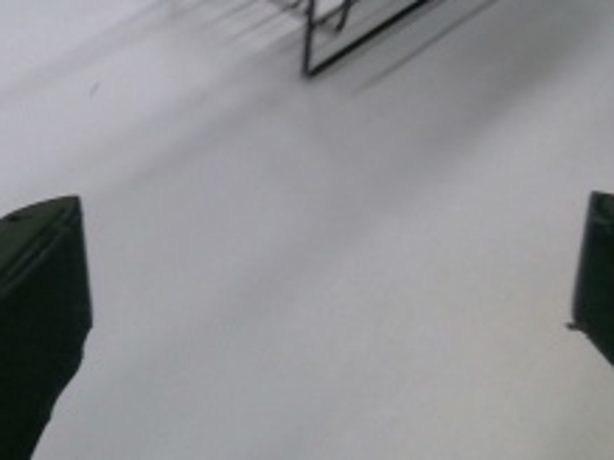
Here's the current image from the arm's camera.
- Need depth of point (413, 419) from the camera. (in millimetres)
- Approximately 207 millimeters
- Point (222, 245) or point (609, 26), farther from camera?
- Point (609, 26)
- Length of the straight line joining point (292, 231) and point (455, 335), in millimetres?
- Approximately 73 millimeters
- Along the viewing direction, how far away is point (292, 231), in millimetres?
- Approximately 248 millimeters
- Estimate depth: point (138, 175). (in millimetres)
- Approximately 258 millimeters
- Tell me which of point (455, 335) and point (54, 63) is more distant from the lens.
- Point (54, 63)
